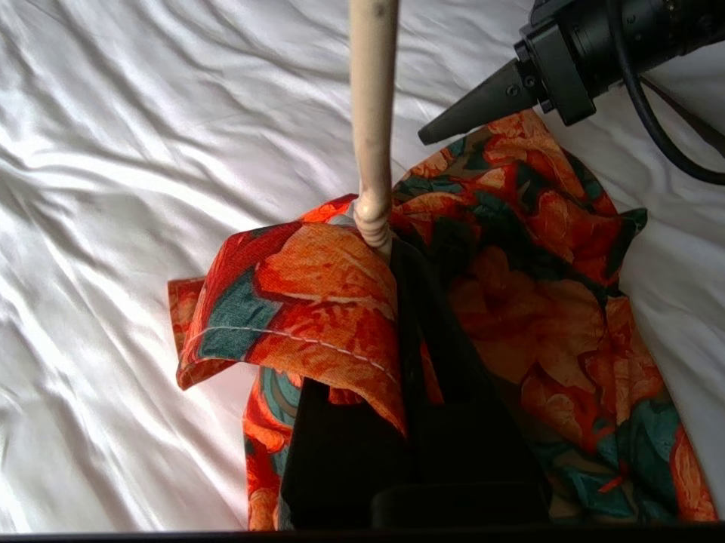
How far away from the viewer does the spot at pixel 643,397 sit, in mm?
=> Roughly 365mm from the viewpoint.
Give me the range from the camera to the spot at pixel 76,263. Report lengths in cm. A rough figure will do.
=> Approximately 36cm.
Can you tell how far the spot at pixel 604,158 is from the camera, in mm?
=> About 465mm.
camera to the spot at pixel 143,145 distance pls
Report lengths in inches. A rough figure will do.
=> Around 16in.
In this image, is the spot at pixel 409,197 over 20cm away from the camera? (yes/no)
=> Yes.
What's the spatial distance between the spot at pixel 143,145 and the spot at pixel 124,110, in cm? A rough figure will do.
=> 4cm or so.
